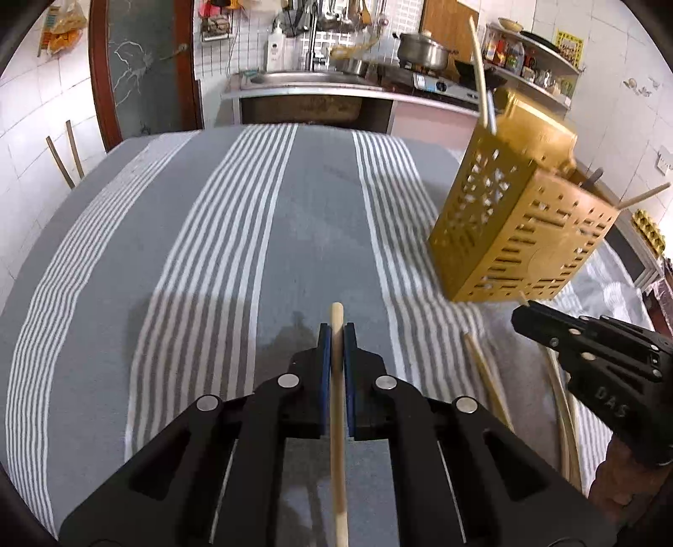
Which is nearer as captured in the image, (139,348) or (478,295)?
(139,348)

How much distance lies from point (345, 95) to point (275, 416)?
1032 millimetres

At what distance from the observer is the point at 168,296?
0.543ft

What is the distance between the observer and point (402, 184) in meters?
0.305

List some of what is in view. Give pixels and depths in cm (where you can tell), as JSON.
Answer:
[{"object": "striped grey cloth", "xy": [210, 261], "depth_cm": 19.2}, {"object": "sink", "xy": [311, 80]}, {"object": "wooden chopstick", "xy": [337, 404], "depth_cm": 10.4}]

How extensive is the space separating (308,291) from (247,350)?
0.061m

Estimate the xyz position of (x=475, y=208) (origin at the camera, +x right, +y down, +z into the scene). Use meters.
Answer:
(0.101, -0.043, 0.166)

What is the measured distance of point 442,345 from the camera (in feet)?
0.559

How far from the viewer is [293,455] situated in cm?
11.5

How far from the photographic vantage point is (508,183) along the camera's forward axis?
0.128m

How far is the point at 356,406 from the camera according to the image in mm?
70

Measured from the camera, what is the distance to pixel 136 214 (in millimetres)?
216

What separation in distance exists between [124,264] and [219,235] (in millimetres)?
96

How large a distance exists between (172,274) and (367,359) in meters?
0.170

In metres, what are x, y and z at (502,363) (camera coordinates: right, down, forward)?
(0.129, 0.074, 0.163)

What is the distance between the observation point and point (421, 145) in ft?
1.321

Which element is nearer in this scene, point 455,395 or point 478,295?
point 455,395

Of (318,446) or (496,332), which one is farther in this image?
(496,332)
